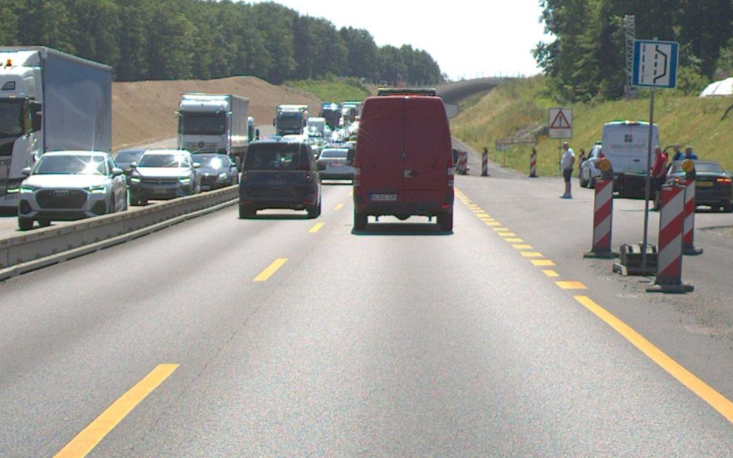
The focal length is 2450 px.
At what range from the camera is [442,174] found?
46.5 metres

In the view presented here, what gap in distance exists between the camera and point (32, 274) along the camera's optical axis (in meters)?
30.0

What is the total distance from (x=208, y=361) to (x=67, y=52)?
144 feet

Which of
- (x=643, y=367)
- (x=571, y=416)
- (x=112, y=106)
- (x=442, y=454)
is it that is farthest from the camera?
(x=112, y=106)

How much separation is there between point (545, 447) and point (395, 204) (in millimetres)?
33540

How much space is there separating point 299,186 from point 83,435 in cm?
4197

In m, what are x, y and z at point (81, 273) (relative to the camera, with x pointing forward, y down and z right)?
(30.68, 0.56, -3.55)

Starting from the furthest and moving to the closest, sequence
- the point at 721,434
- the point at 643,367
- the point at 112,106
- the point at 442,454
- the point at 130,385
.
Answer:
the point at 112,106 → the point at 643,367 → the point at 130,385 → the point at 721,434 → the point at 442,454

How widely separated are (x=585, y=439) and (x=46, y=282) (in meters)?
16.4

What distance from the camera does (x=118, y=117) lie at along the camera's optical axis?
70.6 meters

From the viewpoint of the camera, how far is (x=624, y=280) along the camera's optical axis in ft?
98.6

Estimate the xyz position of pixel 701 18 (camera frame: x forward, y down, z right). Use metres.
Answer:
(31.19, -2.68, 4.28)

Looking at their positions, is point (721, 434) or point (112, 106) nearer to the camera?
point (721, 434)

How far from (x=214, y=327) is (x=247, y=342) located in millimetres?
1767

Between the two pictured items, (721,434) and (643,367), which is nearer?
(721,434)

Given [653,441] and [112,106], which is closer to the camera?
[653,441]

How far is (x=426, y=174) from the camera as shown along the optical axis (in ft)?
152

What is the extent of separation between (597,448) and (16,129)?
46.9 meters

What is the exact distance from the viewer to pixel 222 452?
12.8 meters

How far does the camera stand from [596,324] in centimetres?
2231

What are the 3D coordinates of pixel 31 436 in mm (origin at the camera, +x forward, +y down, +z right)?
(13441, 1125, -1829)

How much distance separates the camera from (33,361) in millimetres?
18172

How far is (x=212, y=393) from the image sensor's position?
15.8 metres
